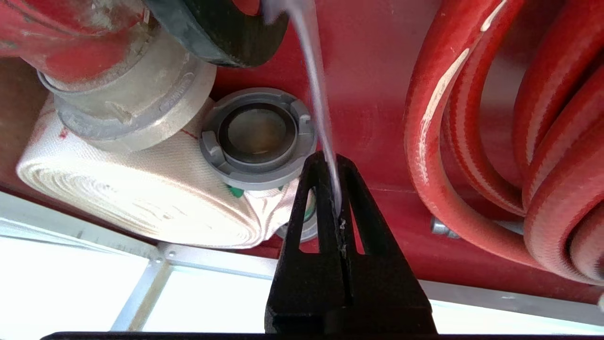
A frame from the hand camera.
> Is point (28, 91) more in the foreground than point (558, 85)?
(A) No
(B) Yes
A
> Is point (482, 59) further back in the scene than point (198, 174)?
(A) Yes
(B) No
B
> how far apart point (450, 120) and point (28, 91)
(A) 0.372 metres
(B) 0.646 metres
A
> Quick check: how far is point (198, 174) from point (138, 19)?
(A) 0.155 metres
(B) 0.106 metres
A
> Tell me how far into the scene point (138, 19) sits, measured from the camera.
(A) 0.141 metres
(B) 0.218 metres
A
> the depth at point (450, 120)?
(A) 0.098 metres
(B) 0.334 metres
(C) 0.053 metres
(D) 0.180 metres
D
> What's the depth of point (84, 108) in this frame?
(A) 1.139 metres
(B) 0.608 metres
(C) 0.325 metres
(D) 0.173 metres
D
> If I drew a straight line from point (482, 59) to point (84, 108), how long would it be?
(A) 0.212 metres
(B) 0.467 metres
A
